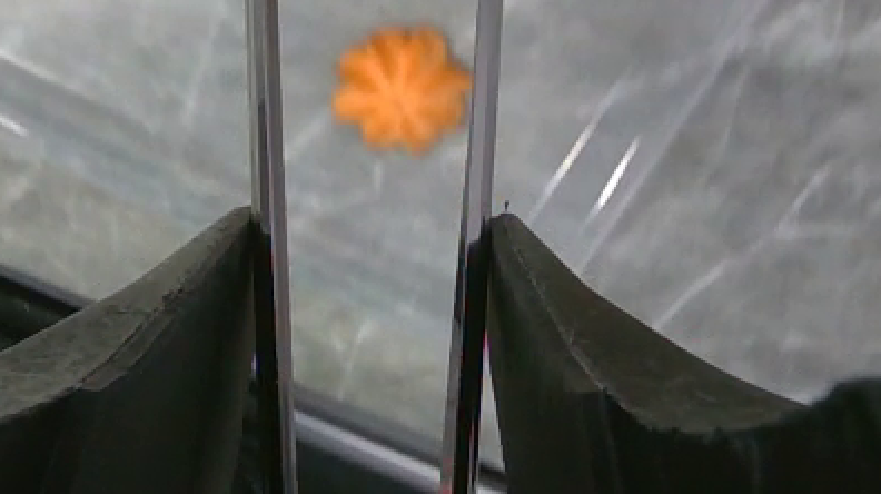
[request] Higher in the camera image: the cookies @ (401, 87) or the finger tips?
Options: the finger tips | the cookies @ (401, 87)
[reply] the cookies @ (401, 87)
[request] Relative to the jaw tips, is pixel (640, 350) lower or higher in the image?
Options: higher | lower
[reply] lower
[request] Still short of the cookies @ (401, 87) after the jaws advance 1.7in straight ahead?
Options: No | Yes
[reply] Yes
